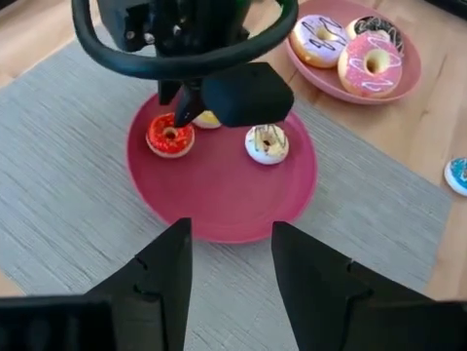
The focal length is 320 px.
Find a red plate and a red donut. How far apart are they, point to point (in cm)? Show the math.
Red plate: pixel (212, 186), depth ≈ 33.4 cm
Red donut: pixel (169, 139), depth ≈ 33.2 cm
Offset across the image ≈ 6.7 cm
Depth offset = 33.4 - 33.2 = 0.2 cm
Straight-line distance = √(offset across the image² + depth offset²) = √(6.7² + 0.2²) = 6.7 cm
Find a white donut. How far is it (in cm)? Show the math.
Pixel: (267, 144)
Edges: (245, 144), (288, 144)
Size in the image = 288 - 245 = 43 px
True size ≈ 4.8 cm
Distance = focal length × true size / size in the image = 320 × 4.8 / 43 = 35.7 cm
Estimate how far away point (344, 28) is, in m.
0.447
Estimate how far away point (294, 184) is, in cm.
34.2
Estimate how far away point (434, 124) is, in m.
0.424
